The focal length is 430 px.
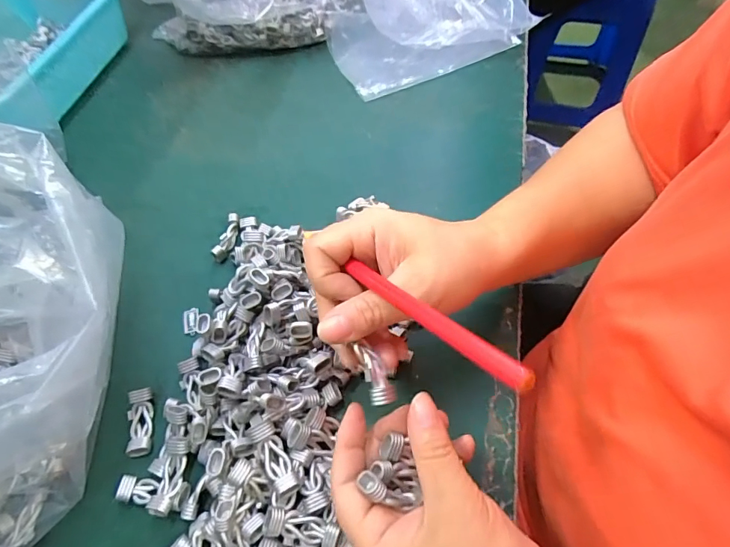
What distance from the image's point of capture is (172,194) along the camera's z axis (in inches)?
16.69

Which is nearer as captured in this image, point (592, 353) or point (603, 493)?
point (603, 493)

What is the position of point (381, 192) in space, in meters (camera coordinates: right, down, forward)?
(0.016, -0.076, 0.405)

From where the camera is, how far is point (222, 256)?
374 mm

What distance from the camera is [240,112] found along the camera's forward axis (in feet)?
1.58

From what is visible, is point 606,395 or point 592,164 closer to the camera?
point 606,395

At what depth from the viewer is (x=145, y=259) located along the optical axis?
0.38m

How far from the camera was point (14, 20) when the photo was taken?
54.5 centimetres

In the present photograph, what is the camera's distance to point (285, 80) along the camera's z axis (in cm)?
50.8

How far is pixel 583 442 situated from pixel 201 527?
0.748 feet

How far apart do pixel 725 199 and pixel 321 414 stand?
240 millimetres

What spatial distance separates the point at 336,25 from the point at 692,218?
464 mm

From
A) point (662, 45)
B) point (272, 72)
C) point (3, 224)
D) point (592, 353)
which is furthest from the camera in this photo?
point (662, 45)

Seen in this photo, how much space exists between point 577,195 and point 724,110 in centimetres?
8.3

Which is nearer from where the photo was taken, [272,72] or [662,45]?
[272,72]

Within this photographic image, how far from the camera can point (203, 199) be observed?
0.42 m

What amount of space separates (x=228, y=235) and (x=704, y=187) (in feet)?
1.06

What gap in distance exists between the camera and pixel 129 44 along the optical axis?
56.5cm

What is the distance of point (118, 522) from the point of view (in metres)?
0.27

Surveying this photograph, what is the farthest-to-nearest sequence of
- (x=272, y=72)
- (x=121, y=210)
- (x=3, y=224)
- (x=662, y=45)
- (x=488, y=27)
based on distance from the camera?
(x=662, y=45)
(x=272, y=72)
(x=488, y=27)
(x=121, y=210)
(x=3, y=224)

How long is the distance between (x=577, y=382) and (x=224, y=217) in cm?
32.0

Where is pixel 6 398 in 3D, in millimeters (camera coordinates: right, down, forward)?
(-176, 61, 212)

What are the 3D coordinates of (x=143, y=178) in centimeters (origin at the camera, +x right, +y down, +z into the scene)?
(-22.3, -9.6, 43.5)
